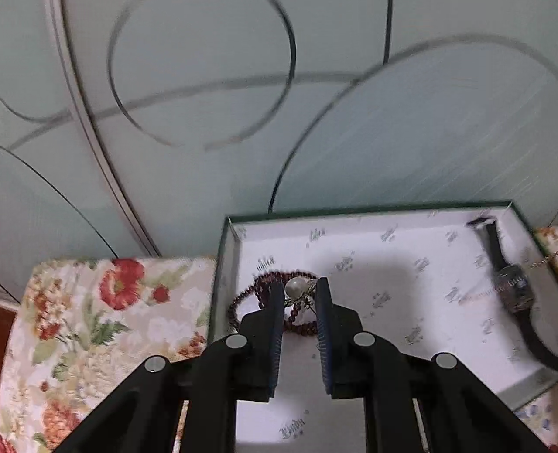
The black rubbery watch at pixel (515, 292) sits 167 millimeters from the camera.
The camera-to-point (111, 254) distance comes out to 316 millimeters.
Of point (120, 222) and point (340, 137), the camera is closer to point (340, 137).
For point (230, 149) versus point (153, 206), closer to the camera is point (230, 149).
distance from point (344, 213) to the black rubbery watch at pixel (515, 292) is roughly 187 millimeters
